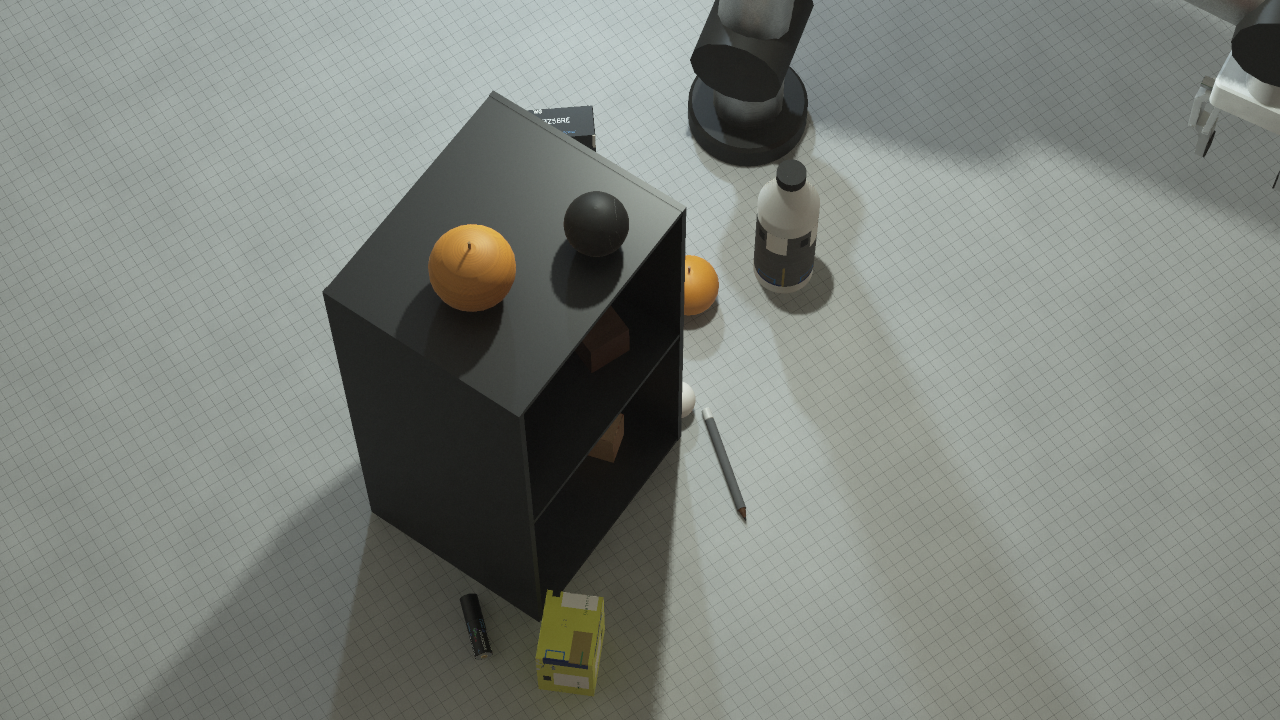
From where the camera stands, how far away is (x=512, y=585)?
8.990 ft

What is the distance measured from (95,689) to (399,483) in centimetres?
37.0

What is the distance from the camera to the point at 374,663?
2.763 metres

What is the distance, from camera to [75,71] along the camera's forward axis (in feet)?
10.089

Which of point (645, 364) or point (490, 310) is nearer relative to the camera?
point (490, 310)

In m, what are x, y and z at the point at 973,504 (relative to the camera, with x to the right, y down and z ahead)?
(0.339, 0.147, 2.838)

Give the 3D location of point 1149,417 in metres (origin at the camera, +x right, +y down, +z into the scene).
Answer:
(0.526, 0.059, 2.881)

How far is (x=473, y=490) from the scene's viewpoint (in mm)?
2584

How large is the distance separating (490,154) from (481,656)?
552 millimetres

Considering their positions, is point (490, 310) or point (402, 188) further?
point (402, 188)

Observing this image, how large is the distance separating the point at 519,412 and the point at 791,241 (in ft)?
1.887

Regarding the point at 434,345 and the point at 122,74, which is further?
the point at 122,74

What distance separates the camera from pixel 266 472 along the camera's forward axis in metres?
2.857

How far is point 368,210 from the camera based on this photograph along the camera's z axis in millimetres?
2995

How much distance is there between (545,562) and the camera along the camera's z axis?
9.200ft

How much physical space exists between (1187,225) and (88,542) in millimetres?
1200

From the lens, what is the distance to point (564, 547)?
2.811 metres
